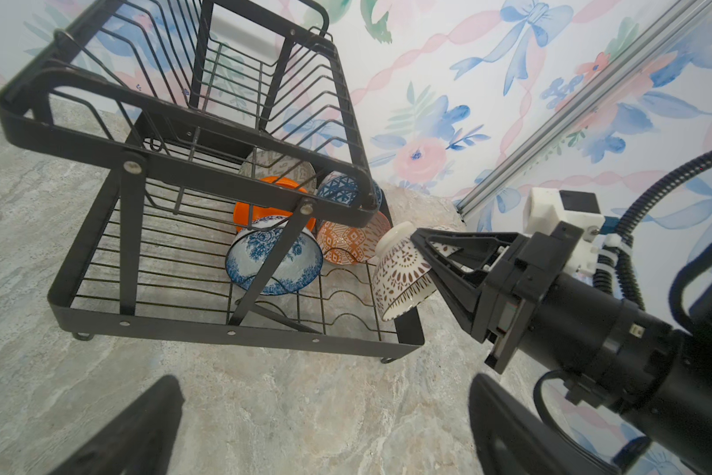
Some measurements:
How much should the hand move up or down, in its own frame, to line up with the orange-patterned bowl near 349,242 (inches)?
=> down: 6.7 inches
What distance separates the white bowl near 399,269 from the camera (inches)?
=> 10.2 inches
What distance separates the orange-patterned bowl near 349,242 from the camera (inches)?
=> 20.1 inches
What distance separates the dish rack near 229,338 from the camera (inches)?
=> 12.6 inches
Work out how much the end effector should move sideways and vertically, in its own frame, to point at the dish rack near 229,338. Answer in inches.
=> left: 4.0 inches, then down: 6.3 inches
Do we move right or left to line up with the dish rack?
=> left
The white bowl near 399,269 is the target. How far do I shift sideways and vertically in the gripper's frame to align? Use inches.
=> right: 2.6 inches, then down: 2.5 inches
